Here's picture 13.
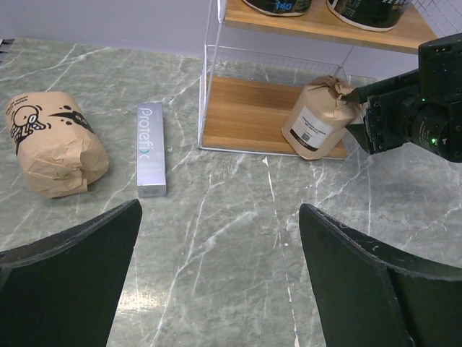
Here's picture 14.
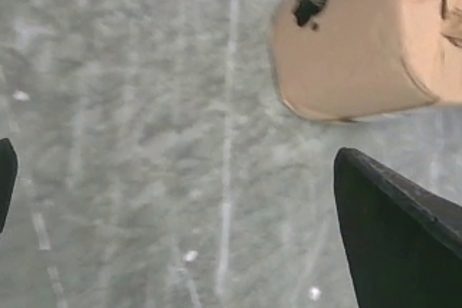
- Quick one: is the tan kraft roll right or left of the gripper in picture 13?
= left
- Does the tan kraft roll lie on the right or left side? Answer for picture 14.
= right
